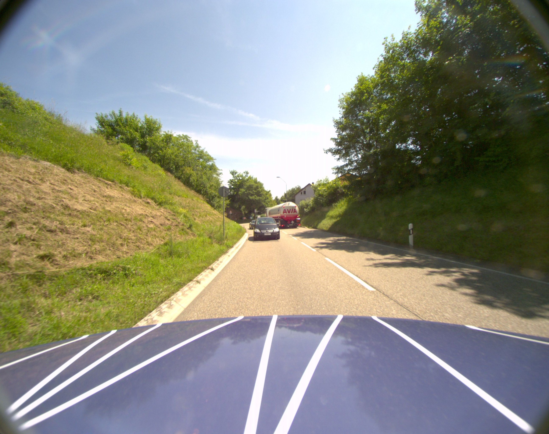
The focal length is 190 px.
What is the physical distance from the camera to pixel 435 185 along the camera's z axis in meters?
11.7

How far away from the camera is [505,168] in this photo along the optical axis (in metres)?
8.56

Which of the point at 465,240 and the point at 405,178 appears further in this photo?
the point at 405,178

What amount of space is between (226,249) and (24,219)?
18.6 ft

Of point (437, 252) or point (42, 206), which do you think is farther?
point (437, 252)

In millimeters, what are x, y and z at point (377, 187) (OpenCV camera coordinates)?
(8887, -2763, 16772)

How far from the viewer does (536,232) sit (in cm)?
557

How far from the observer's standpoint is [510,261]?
548cm

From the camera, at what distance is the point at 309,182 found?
62.4 metres

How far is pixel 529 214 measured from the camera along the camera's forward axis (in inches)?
241

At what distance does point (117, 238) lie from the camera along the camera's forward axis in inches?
211

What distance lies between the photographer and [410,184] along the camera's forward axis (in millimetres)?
13664

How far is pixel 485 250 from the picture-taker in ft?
20.7

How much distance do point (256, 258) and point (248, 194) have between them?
155 ft

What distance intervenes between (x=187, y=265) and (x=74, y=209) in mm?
3334

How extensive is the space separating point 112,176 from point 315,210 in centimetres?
2443

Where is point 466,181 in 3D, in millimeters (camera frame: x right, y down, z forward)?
(9810, -1923, 9923)

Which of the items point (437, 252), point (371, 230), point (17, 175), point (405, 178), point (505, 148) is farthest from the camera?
point (405, 178)

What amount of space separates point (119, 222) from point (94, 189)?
6.85ft

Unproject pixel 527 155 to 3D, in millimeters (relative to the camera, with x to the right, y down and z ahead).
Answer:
(10264, -2593, 7864)

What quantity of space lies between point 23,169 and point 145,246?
148 inches

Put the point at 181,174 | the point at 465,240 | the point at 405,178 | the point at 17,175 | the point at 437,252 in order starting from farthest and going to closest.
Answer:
the point at 181,174 → the point at 405,178 → the point at 437,252 → the point at 465,240 → the point at 17,175

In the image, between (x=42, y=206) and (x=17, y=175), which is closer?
(x=42, y=206)
